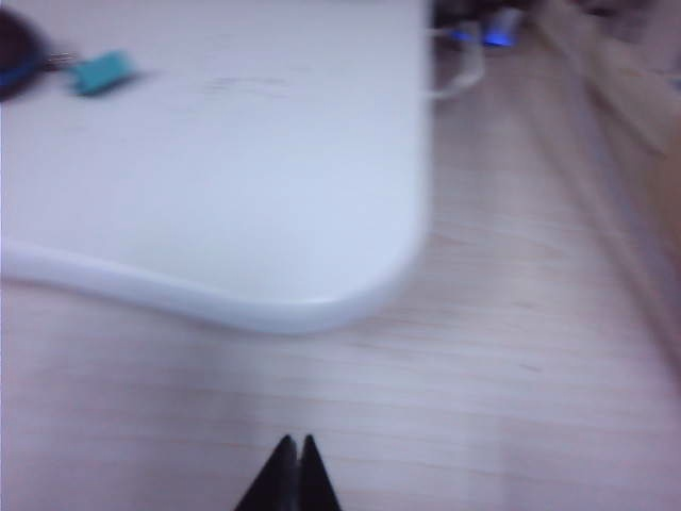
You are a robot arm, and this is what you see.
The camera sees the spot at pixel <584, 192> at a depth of 281 mm.
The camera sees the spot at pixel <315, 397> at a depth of 192 mm.
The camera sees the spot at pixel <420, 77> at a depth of 246 mm.
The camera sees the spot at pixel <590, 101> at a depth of 343 mm.
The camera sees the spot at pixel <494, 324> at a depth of 219 mm.
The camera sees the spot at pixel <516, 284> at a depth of 235 mm.
